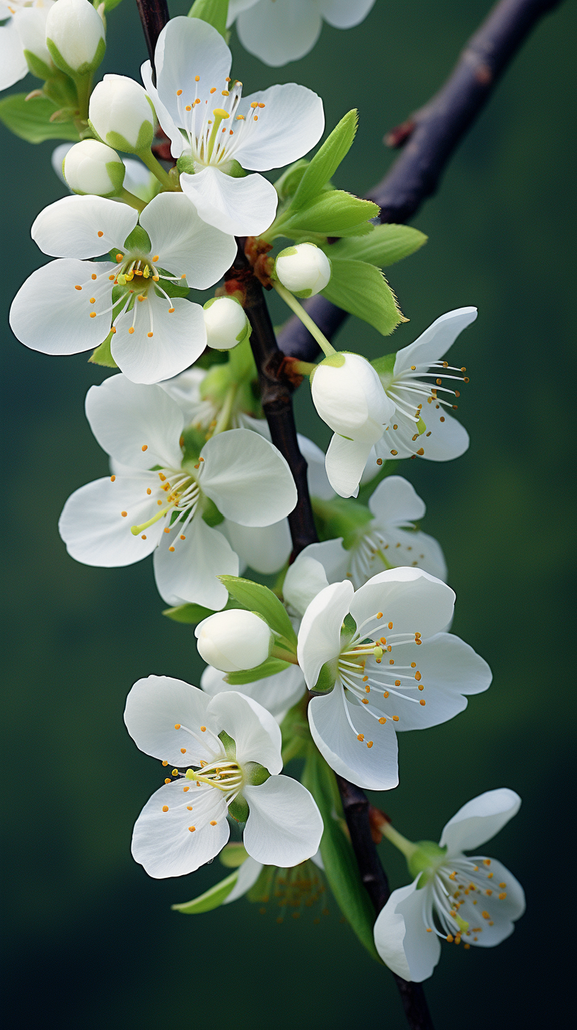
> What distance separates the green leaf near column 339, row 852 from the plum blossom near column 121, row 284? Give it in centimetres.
Roughly 6.8 cm in a straight line.
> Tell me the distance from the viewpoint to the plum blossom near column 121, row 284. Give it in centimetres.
Looks like 14.3 cm.
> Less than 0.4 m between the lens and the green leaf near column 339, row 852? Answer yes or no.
yes
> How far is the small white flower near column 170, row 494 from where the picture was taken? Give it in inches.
It's roughly 6.2 in from the lens.
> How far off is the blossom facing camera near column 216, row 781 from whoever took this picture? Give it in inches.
5.6 in from the camera.
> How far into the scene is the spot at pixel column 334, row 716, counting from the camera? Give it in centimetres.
14.3 cm, roughly.
